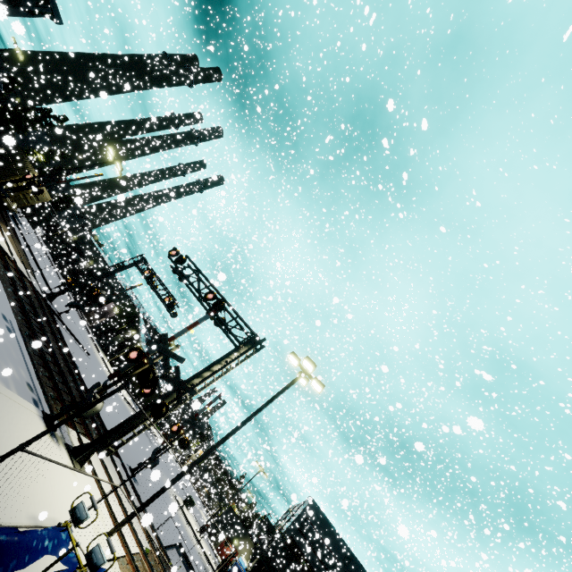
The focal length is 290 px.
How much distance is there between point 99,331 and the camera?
49.2 metres

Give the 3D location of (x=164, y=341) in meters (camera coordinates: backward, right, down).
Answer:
(-13.00, -5.55, 2.54)

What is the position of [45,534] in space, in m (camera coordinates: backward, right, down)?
(-6.35, -5.35, 5.53)

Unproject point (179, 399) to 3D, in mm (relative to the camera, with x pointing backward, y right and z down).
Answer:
(-12383, -4624, 4934)

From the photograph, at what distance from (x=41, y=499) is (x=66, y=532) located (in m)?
1.06

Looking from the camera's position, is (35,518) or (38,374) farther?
(38,374)

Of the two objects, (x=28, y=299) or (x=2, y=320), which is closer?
(x=2, y=320)

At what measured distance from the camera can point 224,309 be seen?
625 inches

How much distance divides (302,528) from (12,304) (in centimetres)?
4902

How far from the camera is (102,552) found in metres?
4.62

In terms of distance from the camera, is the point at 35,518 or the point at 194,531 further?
the point at 194,531

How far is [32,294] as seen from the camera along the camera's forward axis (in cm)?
2134

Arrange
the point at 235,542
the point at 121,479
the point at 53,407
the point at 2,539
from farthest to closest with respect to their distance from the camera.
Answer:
the point at 235,542 > the point at 121,479 > the point at 53,407 > the point at 2,539

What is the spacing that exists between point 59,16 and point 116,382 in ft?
168

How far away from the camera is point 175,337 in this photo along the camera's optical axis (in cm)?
1334

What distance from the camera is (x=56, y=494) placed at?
27.0ft

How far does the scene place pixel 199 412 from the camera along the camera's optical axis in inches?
859

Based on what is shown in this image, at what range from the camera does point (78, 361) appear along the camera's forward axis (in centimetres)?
2461

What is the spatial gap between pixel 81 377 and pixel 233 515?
144 feet

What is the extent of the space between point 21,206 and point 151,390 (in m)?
23.5

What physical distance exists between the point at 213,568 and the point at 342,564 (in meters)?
21.0

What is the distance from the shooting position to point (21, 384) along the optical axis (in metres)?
10.9

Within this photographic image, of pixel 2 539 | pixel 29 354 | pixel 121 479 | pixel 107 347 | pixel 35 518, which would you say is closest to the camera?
pixel 2 539
